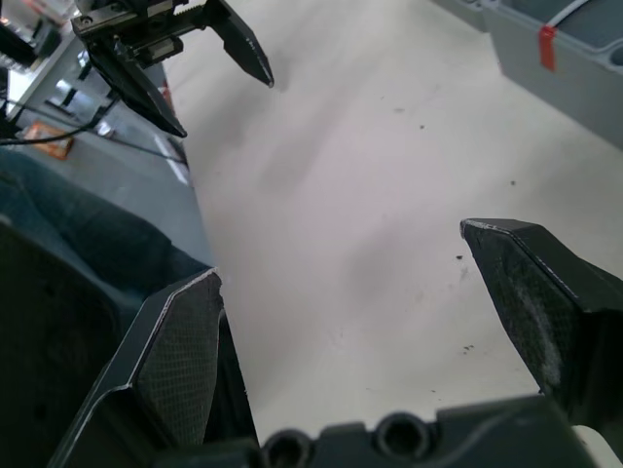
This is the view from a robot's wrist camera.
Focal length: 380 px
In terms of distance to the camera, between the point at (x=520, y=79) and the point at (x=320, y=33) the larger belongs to the point at (x=320, y=33).
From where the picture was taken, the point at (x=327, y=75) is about 26 cm away.
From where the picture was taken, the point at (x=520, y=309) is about 8 cm away.
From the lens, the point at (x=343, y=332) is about 17 cm away.
